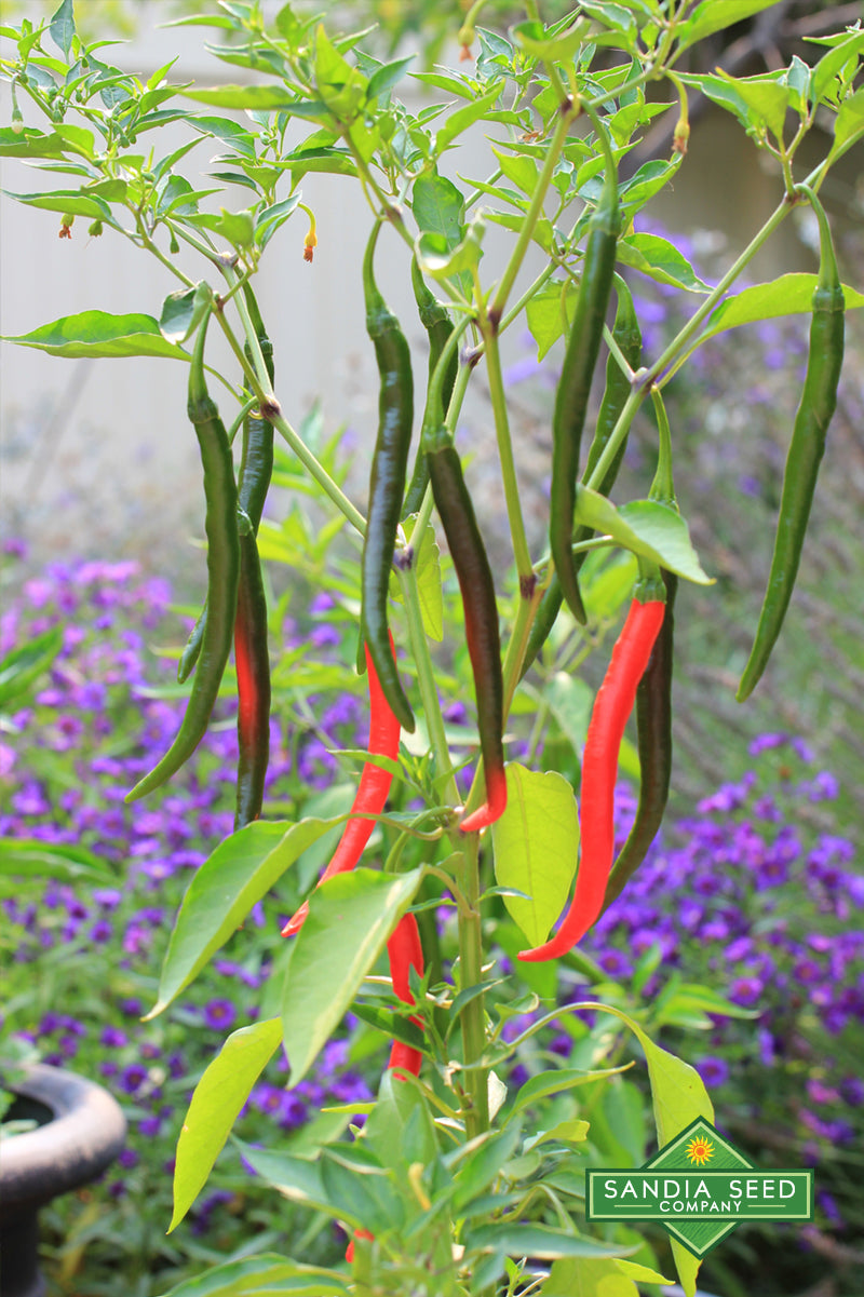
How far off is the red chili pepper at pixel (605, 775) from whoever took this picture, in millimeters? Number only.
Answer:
569
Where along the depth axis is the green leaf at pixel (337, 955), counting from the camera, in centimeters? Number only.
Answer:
51.0
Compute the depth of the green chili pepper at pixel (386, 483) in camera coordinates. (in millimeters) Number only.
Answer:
559
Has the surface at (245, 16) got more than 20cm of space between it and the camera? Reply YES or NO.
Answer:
YES.
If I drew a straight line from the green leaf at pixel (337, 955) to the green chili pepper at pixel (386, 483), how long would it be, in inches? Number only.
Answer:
5.7
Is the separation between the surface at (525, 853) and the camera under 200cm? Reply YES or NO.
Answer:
YES.
